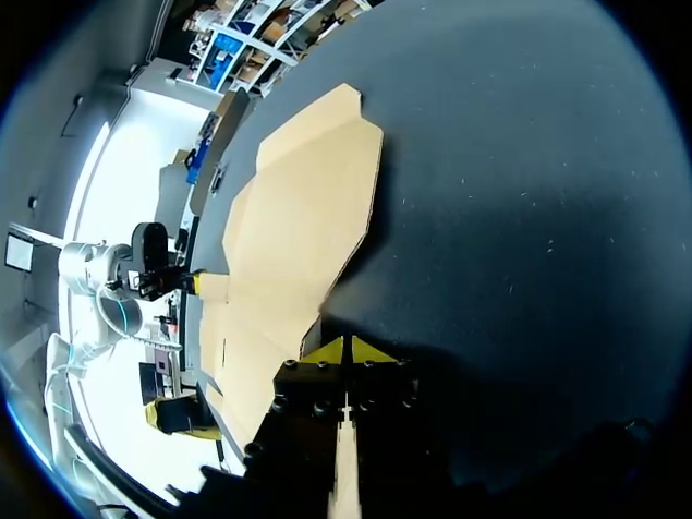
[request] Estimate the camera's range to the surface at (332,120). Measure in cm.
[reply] 17.1 cm
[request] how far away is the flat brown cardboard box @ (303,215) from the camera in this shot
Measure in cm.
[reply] 16.5 cm
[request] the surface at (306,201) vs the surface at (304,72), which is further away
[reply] The surface at (304,72)
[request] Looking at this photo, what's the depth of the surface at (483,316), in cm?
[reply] 7.2 cm
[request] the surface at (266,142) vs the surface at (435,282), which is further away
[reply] The surface at (266,142)
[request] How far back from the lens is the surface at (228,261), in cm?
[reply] 27.8 cm
